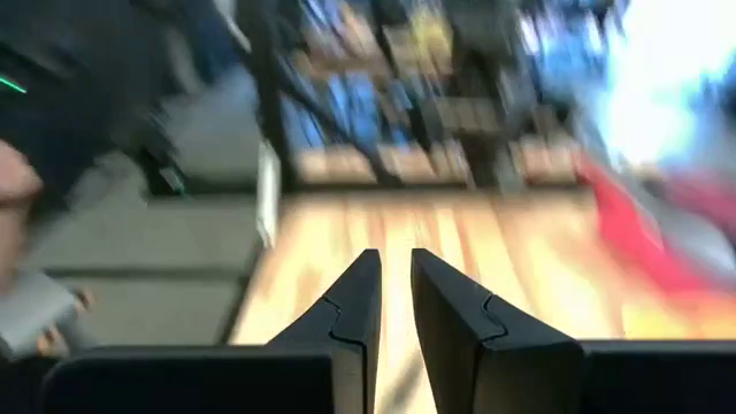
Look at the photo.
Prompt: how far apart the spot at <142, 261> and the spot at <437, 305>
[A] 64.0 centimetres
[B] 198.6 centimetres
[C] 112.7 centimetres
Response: A

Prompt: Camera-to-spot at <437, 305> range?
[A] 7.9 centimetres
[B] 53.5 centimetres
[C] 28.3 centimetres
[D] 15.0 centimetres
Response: A

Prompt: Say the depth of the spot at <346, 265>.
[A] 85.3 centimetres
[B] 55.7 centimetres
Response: B

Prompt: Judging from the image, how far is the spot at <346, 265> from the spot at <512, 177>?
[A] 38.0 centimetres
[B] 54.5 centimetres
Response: A

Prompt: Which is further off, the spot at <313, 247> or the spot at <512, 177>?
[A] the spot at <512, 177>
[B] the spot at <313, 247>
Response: A

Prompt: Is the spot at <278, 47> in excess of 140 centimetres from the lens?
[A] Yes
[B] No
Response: B

